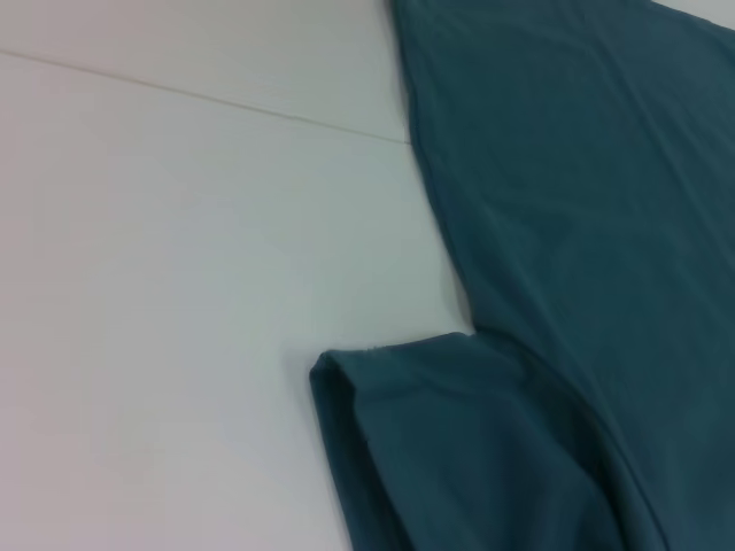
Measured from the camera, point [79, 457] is 19.0 centimeters away.
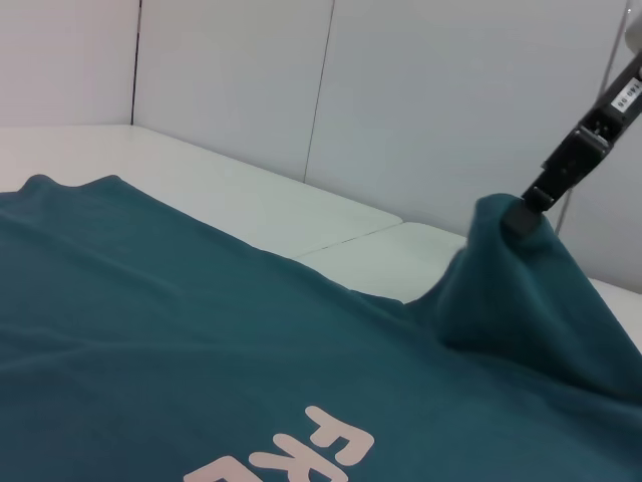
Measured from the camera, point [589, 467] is 35.5 centimeters away.
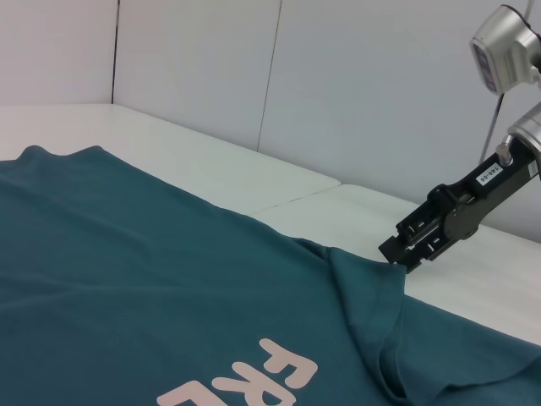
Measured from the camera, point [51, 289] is 38.8 centimeters away.
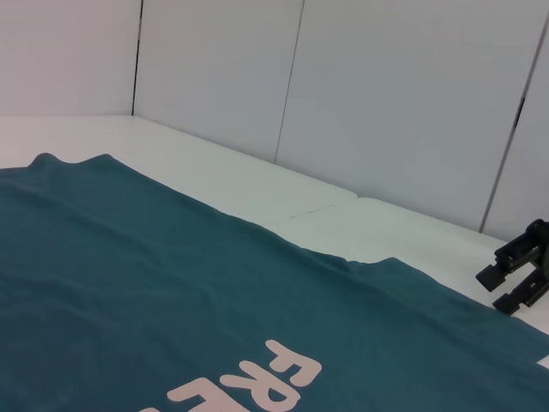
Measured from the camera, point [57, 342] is 34.3 centimeters away.
